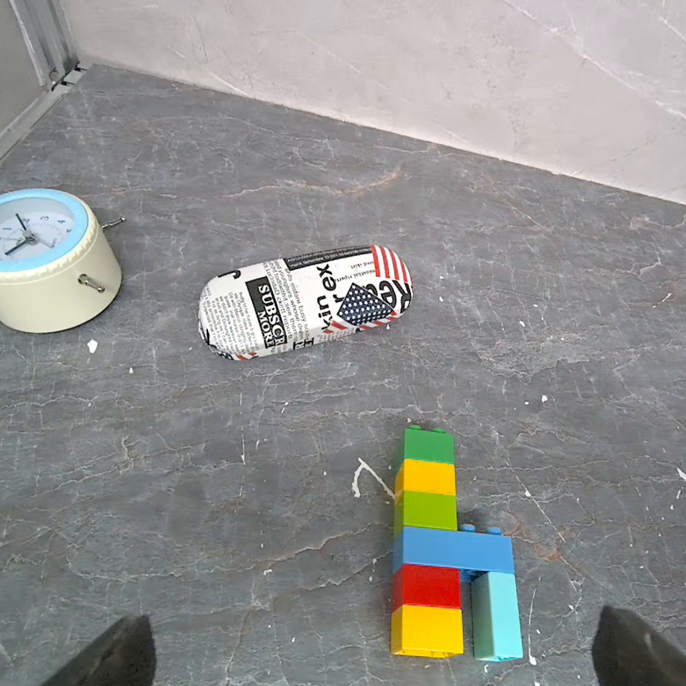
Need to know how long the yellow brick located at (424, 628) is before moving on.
3.6 centimeters
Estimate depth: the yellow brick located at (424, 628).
23.4 centimeters
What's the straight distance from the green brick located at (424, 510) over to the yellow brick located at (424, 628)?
5.7 centimeters
